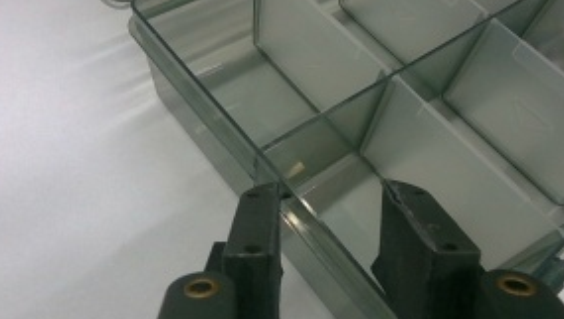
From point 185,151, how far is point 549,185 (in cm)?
13.4

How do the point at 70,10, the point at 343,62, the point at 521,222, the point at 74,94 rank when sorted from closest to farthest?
1. the point at 521,222
2. the point at 343,62
3. the point at 74,94
4. the point at 70,10

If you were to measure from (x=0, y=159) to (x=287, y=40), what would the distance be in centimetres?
10.6

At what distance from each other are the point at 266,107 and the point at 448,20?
0.074 meters

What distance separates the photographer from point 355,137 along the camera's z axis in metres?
0.144

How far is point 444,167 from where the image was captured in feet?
0.410

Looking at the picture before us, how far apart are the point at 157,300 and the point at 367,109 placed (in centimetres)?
8.5

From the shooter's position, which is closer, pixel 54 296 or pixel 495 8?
pixel 54 296

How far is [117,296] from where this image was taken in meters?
0.126

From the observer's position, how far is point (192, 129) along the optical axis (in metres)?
0.151

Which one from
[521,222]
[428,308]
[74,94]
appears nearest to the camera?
[428,308]

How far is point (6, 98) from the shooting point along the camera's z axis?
6.29 inches

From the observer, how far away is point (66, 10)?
0.186 m

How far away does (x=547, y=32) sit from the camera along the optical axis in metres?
0.177

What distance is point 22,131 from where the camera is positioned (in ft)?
0.501

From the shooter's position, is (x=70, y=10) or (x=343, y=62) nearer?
(x=343, y=62)

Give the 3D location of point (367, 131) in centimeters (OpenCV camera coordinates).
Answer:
(2.9, -0.9, 14.5)

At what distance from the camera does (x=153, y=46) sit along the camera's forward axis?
0.422 ft

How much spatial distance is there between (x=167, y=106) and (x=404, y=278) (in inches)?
4.51

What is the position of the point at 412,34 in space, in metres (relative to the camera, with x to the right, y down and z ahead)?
(0.053, -0.050, 0.175)

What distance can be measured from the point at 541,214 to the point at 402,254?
1.57 inches

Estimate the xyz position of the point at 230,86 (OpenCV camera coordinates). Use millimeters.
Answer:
(-20, -28, 171)

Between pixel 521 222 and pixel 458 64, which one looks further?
pixel 458 64
